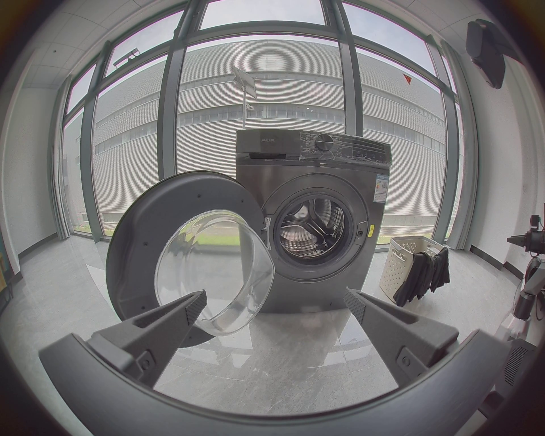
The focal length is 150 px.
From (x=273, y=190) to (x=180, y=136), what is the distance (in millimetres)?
1110

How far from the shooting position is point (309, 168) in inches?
18.27

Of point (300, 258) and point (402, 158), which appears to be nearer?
point (300, 258)

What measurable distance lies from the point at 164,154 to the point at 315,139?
1121 millimetres

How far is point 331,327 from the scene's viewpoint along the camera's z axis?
58.4cm

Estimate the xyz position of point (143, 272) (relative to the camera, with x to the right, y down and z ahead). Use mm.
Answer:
(-211, 90, 186)

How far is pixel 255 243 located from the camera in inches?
14.89

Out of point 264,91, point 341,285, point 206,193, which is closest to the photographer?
point 206,193

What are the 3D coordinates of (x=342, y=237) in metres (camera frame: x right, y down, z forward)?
(0.290, 0.082, 0.569)

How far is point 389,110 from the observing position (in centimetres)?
89.9

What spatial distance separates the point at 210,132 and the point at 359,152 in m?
1.077

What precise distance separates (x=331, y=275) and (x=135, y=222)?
67.9cm

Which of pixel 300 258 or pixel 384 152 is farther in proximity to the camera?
pixel 300 258

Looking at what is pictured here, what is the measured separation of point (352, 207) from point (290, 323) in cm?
61.0

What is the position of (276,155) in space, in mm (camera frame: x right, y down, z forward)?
(15, -200, 453)

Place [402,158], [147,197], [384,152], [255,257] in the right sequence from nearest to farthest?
[147,197]
[255,257]
[384,152]
[402,158]

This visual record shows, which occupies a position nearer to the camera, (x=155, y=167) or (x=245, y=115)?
(x=245, y=115)

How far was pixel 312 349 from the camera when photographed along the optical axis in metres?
0.487

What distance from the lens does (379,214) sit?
51.4 cm

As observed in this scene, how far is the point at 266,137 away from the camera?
1.433 ft

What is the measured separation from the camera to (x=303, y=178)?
0.477 metres

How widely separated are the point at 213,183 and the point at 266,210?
0.255 m

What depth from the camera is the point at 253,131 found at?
17.12 inches
